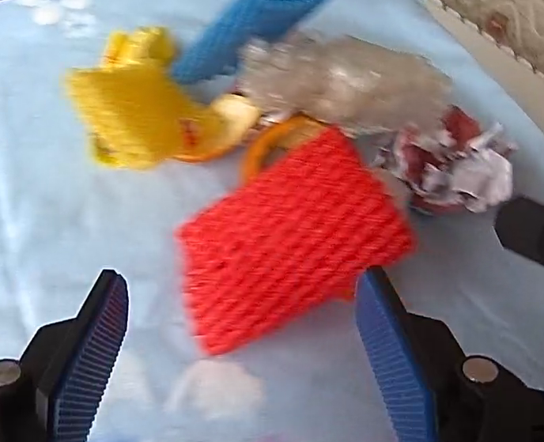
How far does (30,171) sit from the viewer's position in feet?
0.76

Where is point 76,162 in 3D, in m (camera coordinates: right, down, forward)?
(-0.102, -0.029, 0.239)

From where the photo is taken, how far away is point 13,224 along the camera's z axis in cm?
21.2

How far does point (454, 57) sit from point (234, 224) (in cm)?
25.2

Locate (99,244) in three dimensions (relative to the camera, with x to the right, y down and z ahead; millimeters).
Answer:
(-80, 12, 219)

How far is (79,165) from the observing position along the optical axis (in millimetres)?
239

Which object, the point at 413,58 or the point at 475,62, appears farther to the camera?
the point at 475,62

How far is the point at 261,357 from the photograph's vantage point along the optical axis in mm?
206

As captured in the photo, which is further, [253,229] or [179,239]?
[179,239]

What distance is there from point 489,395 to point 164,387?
146 mm

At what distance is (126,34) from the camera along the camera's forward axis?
0.884ft

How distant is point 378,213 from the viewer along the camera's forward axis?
180 mm

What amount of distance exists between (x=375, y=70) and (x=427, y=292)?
0.370 ft

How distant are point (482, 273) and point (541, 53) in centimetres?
68.8

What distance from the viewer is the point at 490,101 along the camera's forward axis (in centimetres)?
32.8

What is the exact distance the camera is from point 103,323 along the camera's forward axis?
0.10 meters

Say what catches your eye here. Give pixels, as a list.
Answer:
- clear plastic wad (344, 78)
- red foam net (289, 248)
- yellow foam net (134, 110)
- blue foam net (257, 19)
